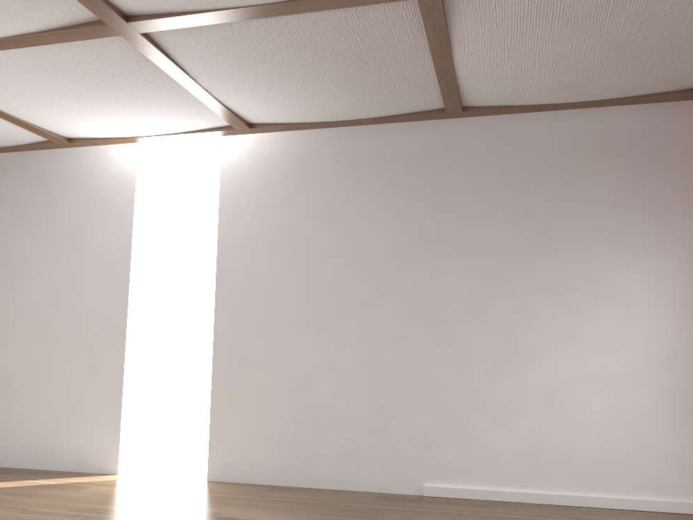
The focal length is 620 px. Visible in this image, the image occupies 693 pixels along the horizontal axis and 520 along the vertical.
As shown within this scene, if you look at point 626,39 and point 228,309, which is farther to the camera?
point 228,309

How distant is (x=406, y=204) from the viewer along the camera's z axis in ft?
13.9

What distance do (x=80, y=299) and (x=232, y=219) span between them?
4.47 ft

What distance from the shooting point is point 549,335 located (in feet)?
12.7

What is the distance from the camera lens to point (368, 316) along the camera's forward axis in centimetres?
418

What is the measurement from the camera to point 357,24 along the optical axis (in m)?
2.80

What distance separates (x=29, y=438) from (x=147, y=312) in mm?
1256

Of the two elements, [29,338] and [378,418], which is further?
[29,338]

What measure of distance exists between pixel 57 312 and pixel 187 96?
2.21 metres

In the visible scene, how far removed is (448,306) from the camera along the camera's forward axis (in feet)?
13.3

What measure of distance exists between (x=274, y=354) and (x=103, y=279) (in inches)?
58.9

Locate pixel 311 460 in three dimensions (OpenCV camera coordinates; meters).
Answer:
(-0.23, 1.33, 4.14)

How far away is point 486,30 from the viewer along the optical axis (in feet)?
9.26

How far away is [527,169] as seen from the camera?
405 cm

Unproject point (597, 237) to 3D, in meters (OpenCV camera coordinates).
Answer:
(1.58, -0.14, 3.89)

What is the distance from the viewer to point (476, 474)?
12.7ft

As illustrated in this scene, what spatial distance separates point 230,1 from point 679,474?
350 centimetres

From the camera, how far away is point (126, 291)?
467cm

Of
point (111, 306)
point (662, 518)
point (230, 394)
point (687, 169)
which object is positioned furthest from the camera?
point (111, 306)

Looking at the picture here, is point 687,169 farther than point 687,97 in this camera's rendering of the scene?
Yes

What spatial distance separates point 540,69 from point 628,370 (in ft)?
6.17

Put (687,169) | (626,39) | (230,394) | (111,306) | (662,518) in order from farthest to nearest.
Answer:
(111,306)
(230,394)
(687,169)
(662,518)
(626,39)

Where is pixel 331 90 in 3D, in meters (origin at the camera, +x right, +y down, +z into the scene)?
(-0.08, -0.93, 3.41)
